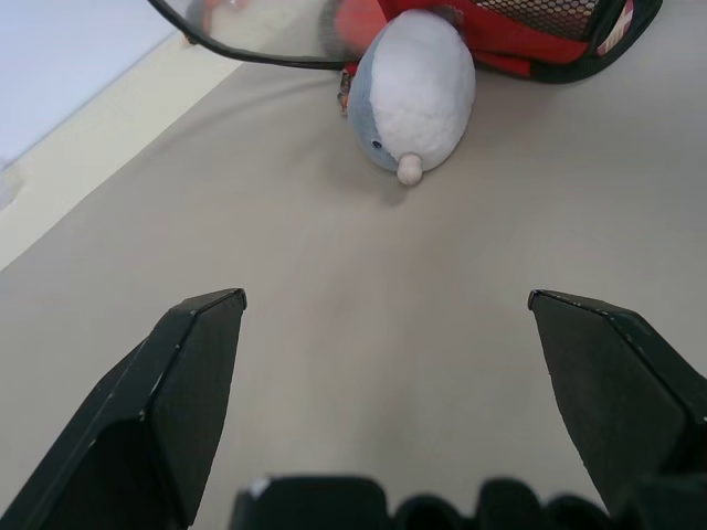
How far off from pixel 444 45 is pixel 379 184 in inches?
3.16

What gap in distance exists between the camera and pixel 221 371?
0.285 feet

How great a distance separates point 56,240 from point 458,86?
33.9cm

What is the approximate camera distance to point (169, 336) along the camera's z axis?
0.230ft

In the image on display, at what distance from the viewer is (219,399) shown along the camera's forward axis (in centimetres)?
8.4

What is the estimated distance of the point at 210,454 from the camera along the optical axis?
0.253 feet

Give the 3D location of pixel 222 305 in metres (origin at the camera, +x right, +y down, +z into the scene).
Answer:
(-0.027, 0.008, 0.089)

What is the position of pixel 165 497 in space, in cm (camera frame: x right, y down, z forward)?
(-2.8, 3.5, 6.5)

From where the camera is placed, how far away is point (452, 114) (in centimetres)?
22.5

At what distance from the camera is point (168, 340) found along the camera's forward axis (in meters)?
0.07

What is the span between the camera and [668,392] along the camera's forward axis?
0.202ft

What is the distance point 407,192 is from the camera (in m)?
0.25

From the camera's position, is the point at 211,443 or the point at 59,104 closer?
the point at 211,443

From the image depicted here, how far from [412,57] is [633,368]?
0.615 feet

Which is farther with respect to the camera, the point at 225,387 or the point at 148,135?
the point at 148,135

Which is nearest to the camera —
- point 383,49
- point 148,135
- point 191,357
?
point 191,357

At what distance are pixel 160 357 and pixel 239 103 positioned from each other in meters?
0.35

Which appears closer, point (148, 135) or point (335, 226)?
point (335, 226)

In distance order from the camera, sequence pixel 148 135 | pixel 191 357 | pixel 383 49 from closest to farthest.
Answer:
pixel 191 357 → pixel 383 49 → pixel 148 135

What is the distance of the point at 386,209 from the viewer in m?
0.25

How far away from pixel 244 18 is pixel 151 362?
504mm

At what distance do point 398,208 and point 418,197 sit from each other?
0.01 m

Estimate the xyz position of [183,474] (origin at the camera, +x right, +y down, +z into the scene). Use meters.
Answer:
(-0.026, 0.032, 0.066)
